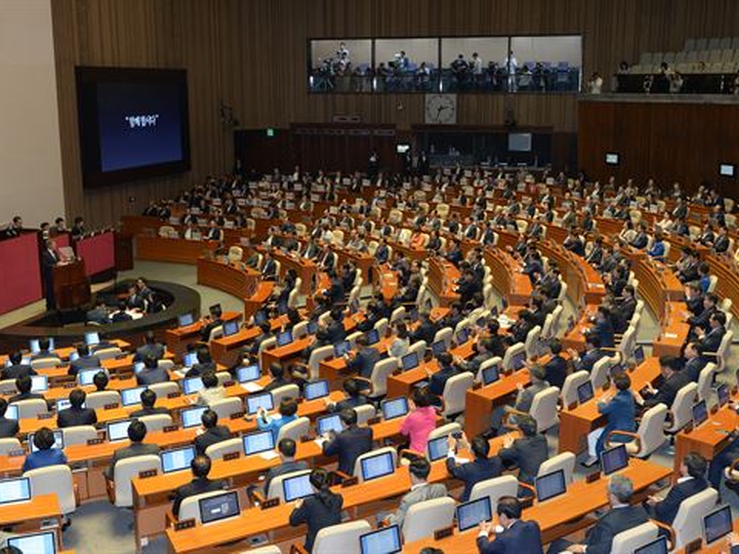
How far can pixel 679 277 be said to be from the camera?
19252 millimetres

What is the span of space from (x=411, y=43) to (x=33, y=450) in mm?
30761

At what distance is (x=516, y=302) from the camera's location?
1863 cm

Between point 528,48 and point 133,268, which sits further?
point 528,48

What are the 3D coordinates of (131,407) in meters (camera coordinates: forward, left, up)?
(12.64, 3.13, -1.71)

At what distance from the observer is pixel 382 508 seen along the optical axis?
9.81m

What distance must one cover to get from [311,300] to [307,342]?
441cm

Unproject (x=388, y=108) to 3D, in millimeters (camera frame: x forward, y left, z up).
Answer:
(38973, -772, 6797)

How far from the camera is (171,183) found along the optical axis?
3351 centimetres

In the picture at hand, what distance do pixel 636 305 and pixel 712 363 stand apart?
13.3ft

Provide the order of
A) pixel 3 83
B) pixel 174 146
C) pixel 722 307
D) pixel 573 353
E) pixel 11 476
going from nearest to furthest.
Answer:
1. pixel 11 476
2. pixel 573 353
3. pixel 722 307
4. pixel 3 83
5. pixel 174 146

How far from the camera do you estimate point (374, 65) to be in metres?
39.2

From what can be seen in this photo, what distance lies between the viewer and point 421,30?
38.2m

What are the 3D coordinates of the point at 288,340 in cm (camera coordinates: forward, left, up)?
(1611, 135, -107)

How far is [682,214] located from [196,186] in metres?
17.2

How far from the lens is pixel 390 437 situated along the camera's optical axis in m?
11.3

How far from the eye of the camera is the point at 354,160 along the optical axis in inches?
1543

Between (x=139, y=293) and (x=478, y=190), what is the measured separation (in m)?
15.4

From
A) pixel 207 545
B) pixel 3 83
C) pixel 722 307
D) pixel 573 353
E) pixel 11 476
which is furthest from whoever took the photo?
pixel 3 83

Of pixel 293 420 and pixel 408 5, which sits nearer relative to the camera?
pixel 293 420

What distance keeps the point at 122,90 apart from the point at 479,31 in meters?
15.0

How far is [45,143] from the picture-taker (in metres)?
26.4

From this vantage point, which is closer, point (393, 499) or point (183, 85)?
point (393, 499)
